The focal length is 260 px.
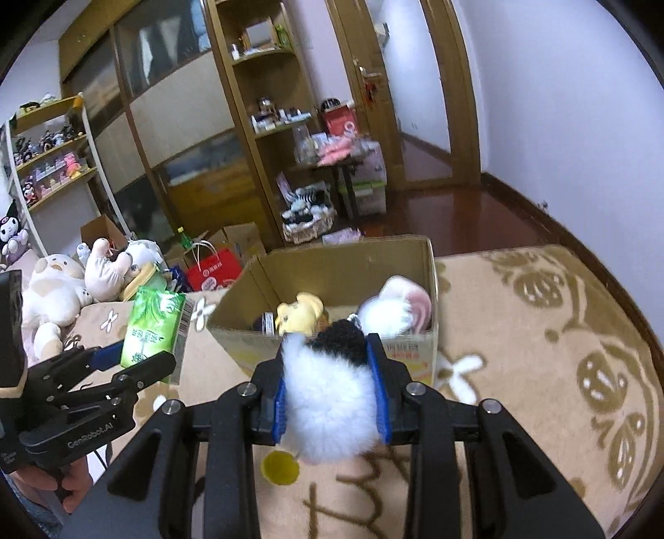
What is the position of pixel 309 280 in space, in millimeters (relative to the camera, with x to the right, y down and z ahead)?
(-31, 8, 370)

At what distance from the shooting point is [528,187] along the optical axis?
3.869ft

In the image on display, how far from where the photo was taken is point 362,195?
1478 millimetres

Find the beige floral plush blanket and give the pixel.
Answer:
(540,353)

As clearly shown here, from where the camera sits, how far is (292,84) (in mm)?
1141

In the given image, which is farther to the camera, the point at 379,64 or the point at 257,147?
the point at 379,64

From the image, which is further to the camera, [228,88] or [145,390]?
[228,88]

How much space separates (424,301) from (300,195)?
48.33 inches

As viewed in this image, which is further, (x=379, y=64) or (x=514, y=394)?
(x=379, y=64)

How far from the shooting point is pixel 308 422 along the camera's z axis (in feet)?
0.260

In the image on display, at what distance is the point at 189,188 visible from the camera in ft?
4.464

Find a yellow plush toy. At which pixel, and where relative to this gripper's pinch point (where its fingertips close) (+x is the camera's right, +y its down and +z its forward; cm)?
[301, 315], offset (-4.0, 1.7, 20.4)

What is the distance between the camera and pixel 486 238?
3.985ft

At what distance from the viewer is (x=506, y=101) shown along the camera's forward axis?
1055mm

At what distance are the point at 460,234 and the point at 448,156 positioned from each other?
0.826 m

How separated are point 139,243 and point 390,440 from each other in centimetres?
129.6

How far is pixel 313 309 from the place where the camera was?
349 millimetres

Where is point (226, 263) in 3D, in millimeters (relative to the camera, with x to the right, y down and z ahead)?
(-445, -51, 1028)

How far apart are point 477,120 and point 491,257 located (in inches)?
70.08

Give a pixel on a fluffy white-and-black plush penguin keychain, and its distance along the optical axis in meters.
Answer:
(332, 397), 0.081 meters
